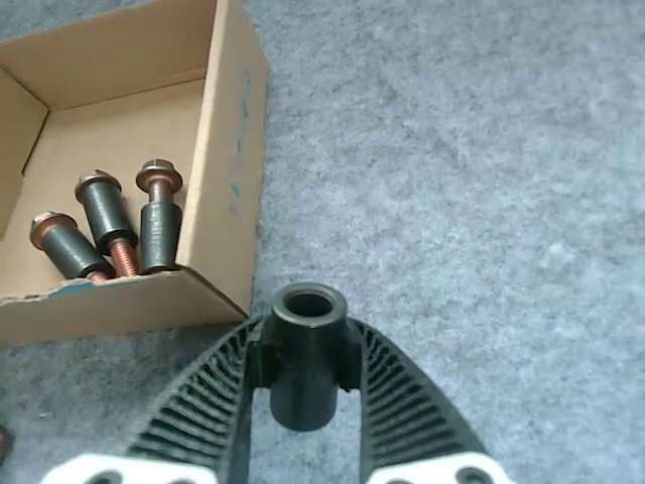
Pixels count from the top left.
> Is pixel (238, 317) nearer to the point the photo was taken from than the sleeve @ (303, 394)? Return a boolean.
False
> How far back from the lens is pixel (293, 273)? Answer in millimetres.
189
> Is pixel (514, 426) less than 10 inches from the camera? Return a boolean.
True
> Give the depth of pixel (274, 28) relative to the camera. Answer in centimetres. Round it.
27
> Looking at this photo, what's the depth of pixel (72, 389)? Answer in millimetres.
190
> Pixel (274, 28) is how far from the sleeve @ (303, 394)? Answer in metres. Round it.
0.23
